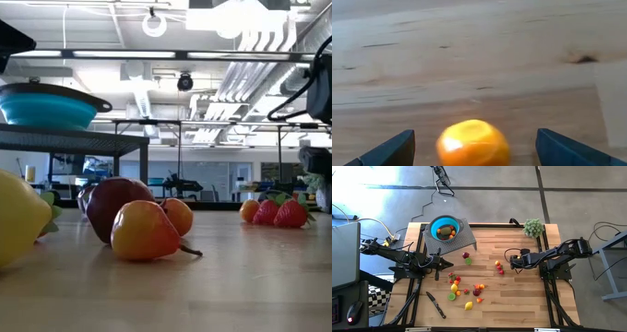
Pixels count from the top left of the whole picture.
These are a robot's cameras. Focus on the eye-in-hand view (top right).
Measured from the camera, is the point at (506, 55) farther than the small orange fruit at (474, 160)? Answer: Yes
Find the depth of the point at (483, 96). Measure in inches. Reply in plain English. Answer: About 4.9 inches from the camera.
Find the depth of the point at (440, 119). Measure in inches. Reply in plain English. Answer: It's 4.7 inches away.
